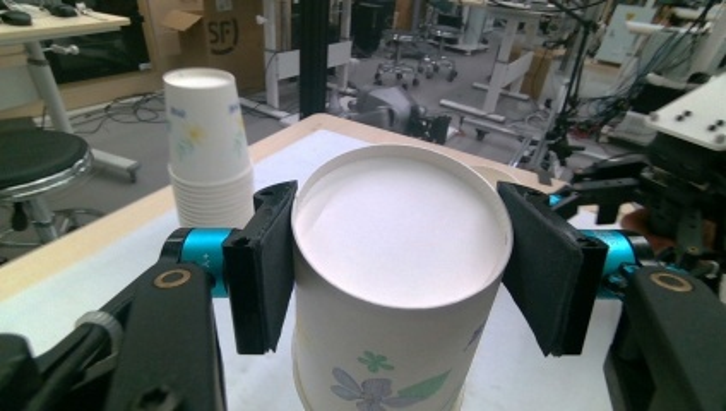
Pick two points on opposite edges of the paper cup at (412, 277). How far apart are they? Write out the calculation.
Real span ≈ 4.7 cm
Endpoints: (295, 277), (500, 277)
Span in pixels = 500 - 295 = 205 px
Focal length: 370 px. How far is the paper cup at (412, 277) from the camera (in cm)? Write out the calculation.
Depth = focal length · real span / span in pixels = 370 · 4.7 / 205 = 8.5 cm
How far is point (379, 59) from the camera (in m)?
3.723
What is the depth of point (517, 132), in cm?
237.4
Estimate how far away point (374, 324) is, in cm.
7.6
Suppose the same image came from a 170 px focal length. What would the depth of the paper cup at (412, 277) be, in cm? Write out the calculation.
Depth = focal length · real span / span in pixels = 170 · 4.7 / 205 = 3.9 cm
